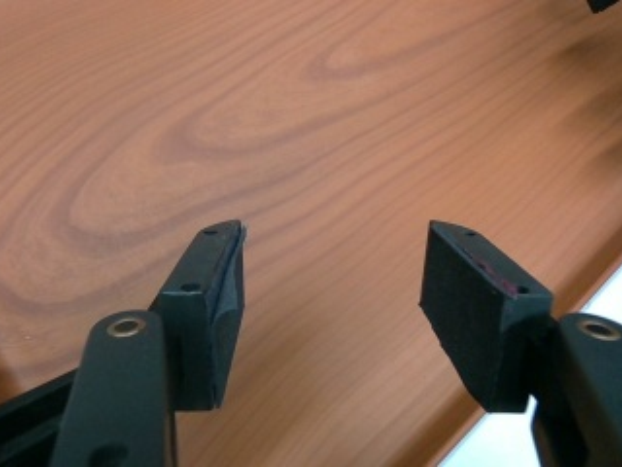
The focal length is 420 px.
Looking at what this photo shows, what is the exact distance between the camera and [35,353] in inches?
5.32

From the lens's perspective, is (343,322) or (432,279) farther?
(343,322)

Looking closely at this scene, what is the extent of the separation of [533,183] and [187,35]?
0.552 feet

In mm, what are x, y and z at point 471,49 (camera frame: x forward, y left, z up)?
(212, -79, 91)

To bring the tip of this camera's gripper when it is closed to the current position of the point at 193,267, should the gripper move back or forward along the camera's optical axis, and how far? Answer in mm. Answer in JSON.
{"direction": "back", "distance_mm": 32}

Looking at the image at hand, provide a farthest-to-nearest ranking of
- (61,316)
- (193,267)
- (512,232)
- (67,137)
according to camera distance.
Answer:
(512,232) → (67,137) → (61,316) → (193,267)

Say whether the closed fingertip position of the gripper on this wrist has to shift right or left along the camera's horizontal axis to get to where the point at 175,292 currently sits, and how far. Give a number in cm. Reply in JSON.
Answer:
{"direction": "left", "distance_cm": 2.9}

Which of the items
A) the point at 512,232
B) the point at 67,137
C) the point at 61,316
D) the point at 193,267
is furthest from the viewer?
the point at 512,232

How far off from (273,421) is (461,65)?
0.594ft

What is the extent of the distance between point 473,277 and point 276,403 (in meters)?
0.090

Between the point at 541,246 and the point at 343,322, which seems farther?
the point at 541,246

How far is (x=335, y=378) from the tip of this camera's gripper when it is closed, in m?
0.056

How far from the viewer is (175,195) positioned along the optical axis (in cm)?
16.1

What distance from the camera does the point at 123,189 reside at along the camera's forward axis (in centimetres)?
15.8

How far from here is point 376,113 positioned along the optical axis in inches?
7.44

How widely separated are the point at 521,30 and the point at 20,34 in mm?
239

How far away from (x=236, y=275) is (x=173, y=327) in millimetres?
22

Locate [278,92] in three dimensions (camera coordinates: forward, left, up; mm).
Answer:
(184, 14, 62)

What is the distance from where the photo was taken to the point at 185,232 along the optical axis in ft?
0.514

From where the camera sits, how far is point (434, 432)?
148 mm

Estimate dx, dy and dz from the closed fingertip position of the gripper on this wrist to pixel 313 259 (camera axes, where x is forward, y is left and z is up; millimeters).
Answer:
(48, 4, -2)

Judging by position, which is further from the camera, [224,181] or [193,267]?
[224,181]

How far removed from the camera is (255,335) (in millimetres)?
149

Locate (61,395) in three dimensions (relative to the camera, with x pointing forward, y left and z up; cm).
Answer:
(6.4, 3.9, -2.5)

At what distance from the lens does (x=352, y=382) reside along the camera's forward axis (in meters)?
0.150

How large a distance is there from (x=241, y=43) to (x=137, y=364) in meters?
0.167

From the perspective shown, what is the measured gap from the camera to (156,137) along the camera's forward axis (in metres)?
0.167
